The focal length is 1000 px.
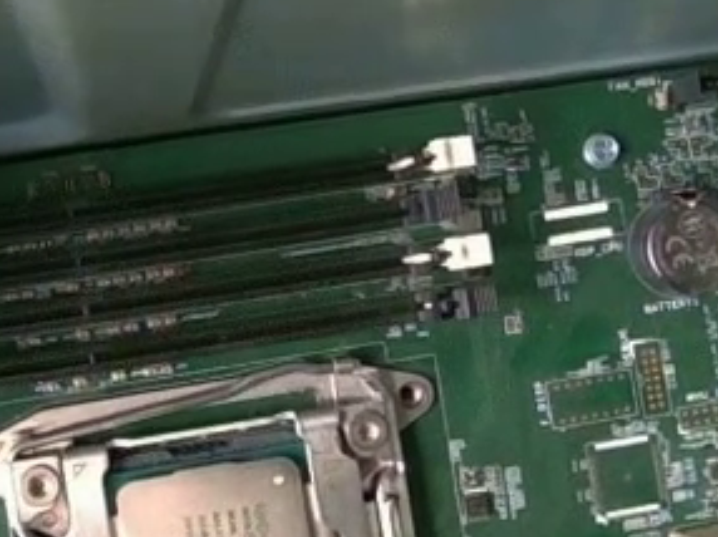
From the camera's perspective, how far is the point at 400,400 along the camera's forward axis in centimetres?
22.1

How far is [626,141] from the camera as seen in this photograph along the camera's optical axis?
237 mm

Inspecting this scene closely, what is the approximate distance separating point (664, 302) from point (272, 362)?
0.090 metres

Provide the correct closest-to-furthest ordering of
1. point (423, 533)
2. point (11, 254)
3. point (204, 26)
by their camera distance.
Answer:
point (204, 26) < point (11, 254) < point (423, 533)

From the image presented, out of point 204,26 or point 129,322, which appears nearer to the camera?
point 204,26

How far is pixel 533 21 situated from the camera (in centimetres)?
16.9

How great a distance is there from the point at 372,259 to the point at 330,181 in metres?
0.019

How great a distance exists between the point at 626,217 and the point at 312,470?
92 millimetres

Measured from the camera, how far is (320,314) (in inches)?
8.47

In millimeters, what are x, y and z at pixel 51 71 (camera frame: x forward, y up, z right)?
(150, 31, -48)

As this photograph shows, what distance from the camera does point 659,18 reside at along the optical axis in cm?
18.7

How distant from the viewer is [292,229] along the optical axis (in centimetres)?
21.4

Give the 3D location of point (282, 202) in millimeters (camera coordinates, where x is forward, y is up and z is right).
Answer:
(215, 14, -17)

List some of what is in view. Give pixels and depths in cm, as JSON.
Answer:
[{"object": "cpu cover", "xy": [390, 500], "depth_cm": 21.3}, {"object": "green motherboard", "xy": [643, 495], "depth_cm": 23.4}]

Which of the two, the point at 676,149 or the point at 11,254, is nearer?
the point at 11,254

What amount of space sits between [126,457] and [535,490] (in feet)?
0.296

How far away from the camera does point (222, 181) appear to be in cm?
21.3

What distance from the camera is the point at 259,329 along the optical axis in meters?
0.212
